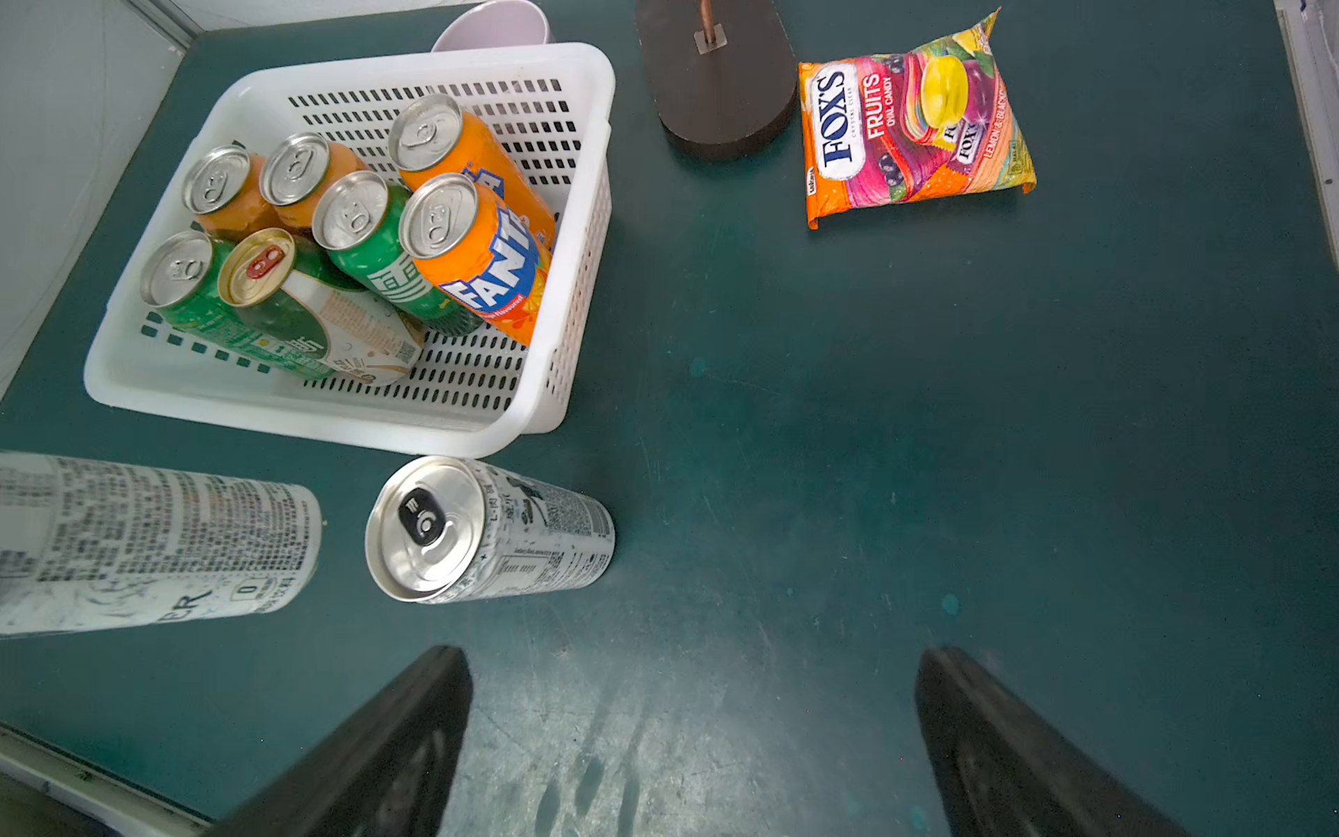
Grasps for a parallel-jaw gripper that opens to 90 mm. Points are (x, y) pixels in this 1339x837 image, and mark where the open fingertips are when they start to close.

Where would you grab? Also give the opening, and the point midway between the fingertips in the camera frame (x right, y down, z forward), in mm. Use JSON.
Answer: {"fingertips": [[453, 627], [495, 447]], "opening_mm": 77, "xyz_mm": [-97, 54, 219]}

